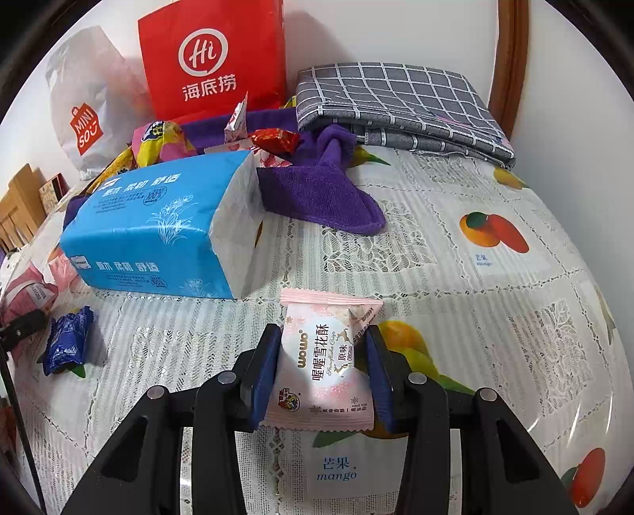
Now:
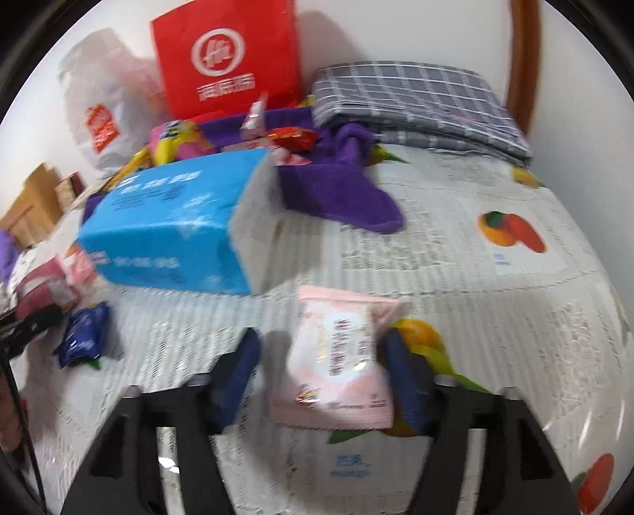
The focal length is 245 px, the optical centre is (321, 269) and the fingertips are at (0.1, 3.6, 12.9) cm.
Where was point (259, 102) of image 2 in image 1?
[243, 103]
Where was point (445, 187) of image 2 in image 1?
[427, 188]
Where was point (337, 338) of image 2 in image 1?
[320, 342]
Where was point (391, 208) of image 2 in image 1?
[373, 210]
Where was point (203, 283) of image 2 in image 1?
[184, 287]
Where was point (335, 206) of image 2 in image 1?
[316, 208]
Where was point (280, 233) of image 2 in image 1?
[261, 236]
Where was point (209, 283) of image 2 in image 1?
[189, 287]
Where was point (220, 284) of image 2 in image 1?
[201, 288]
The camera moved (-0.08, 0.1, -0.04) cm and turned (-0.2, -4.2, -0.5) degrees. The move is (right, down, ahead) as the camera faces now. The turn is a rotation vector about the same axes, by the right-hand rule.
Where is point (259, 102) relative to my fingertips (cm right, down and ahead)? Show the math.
In image 1: (243, 103)
Lens distortion: too large to triangulate
Depth: about 17.5 cm
Right of the camera: about -5.5 cm
Down from the camera: about -14.8 cm
Offset = (right, down, depth) - fingertips = (-5.5, -14.8, 17.5) - (0.1, 3.6, 12.9) = (-5.6, -18.4, 4.6) cm
Between the fingers? no
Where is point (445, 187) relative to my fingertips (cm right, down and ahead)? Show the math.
In image 1: (427, 188)
Lens distortion: too large to triangulate
Depth: about 21.3 cm
Right of the camera: about 12.3 cm
Down from the camera: about -8.2 cm
Offset = (right, down, depth) - fingertips = (12.3, -8.2, 21.3) - (0.1, 3.6, 12.9) = (12.2, -11.8, 8.4) cm
Between the fingers? no
